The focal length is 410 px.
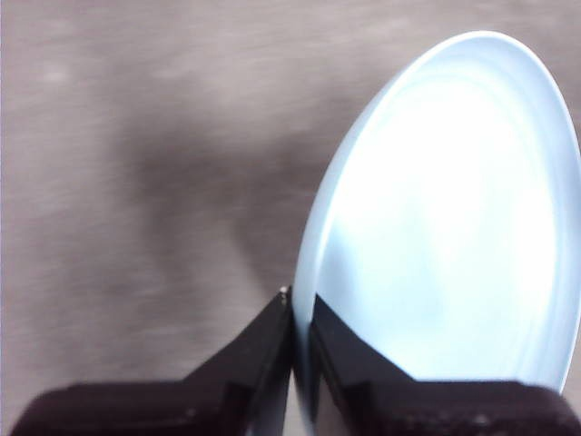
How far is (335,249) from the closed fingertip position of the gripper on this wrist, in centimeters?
2.5

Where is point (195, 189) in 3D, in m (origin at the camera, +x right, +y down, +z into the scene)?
(-0.065, -0.019, 0.265)

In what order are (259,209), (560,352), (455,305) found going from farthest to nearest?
(259,209), (560,352), (455,305)

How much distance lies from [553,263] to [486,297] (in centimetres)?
5.4

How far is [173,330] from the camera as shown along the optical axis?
0.238m

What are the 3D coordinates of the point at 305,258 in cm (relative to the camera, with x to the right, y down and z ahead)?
(0.2, 1.1, 11.2)

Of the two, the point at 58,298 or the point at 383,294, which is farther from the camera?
the point at 58,298

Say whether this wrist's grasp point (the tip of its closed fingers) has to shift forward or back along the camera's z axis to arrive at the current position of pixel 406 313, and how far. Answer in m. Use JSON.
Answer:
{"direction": "forward", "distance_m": 0.042}

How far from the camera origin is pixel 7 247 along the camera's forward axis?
23.8 cm

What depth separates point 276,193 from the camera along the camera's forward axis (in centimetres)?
27.0

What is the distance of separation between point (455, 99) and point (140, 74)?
0.211 metres

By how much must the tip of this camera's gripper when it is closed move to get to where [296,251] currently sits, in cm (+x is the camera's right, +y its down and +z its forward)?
(-0.1, -0.6, 12.8)

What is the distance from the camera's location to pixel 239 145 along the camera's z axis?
278 mm

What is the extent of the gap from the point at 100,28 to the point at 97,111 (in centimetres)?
6.6

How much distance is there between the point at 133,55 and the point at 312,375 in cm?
26.6

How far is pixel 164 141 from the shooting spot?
0.272 metres

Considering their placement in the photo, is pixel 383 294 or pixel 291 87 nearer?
pixel 383 294

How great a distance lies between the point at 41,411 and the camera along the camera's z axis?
0.053 meters

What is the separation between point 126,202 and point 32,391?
114 mm

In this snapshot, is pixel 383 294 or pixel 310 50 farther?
pixel 310 50

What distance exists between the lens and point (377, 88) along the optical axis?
310 millimetres

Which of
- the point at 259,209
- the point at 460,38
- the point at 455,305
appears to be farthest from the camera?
the point at 259,209

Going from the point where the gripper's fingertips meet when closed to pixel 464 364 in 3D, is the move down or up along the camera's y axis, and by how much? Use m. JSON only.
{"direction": "down", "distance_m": 0.041}

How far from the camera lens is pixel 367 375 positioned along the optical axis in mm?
80

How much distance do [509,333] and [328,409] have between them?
16.2cm

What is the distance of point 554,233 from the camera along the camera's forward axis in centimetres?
22.8

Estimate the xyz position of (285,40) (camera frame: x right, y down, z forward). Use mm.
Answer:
(-9, -134, 310)
